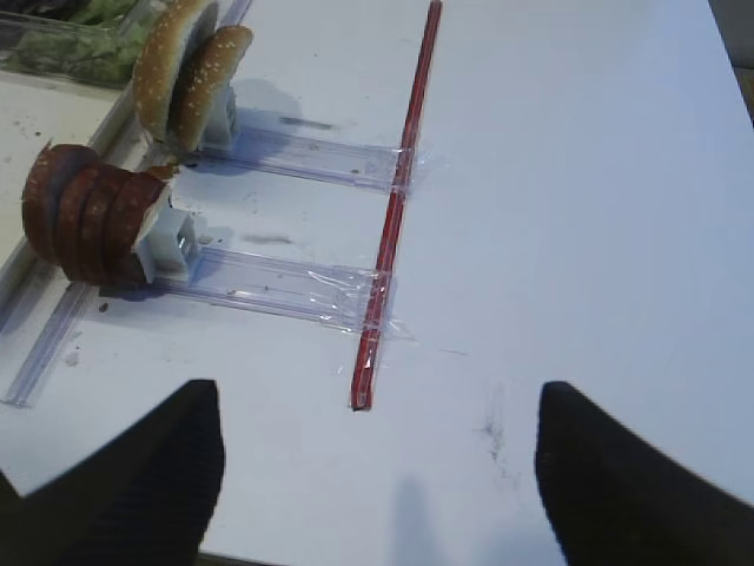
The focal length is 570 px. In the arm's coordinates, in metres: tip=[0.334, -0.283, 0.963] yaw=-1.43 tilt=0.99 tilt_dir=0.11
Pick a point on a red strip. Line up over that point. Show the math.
Red strip: at (362, 382)
Going straight down, the gripper lands at: (359, 557)
Gap right in the image ≈ 0.000 m
Gap up in the image ≈ 0.083 m
Image right, in the arm's axes = (cos(yaw), sin(yaw)) = (cos(-1.43), sin(-1.43)) = (0.140, -0.990)
Image up, in the arm's axes = (-sin(yaw), cos(yaw)) = (0.990, 0.140)
Move = gap right × image right + gap up × image up = 0.000 × (0.140, -0.990) + 0.083 × (0.990, 0.140) = (0.082, 0.012) m
New position = tip + move = (0.334, -0.283) + (0.082, 0.012) = (0.416, -0.271) m
Distance to move = √(0.082² + 0.012²) = 0.083 m
Lined up before moving (within 0.02 m)? 0.083 ≥ 0.02, so no
